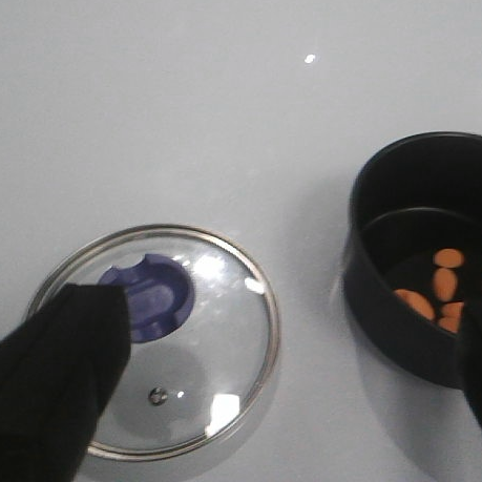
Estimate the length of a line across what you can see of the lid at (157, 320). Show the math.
Actual size ≈ 16.8 cm
Endpoints: (118, 232), (211, 440)
Size in pixels = √((211 - 118)² + (440 - 232)²) = 228 px
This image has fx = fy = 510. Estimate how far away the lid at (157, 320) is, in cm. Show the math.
Distance = focal length · actual size / size in pixels = 510 · 16.8 / 228 = 37.6 cm
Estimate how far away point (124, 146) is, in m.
0.460
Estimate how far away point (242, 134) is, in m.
0.479
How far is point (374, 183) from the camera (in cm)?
37.3
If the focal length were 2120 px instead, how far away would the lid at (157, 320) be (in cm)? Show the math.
Distance = focal length · actual size / size in pixels = 2120 · 16.8 / 228 = 156.2 cm
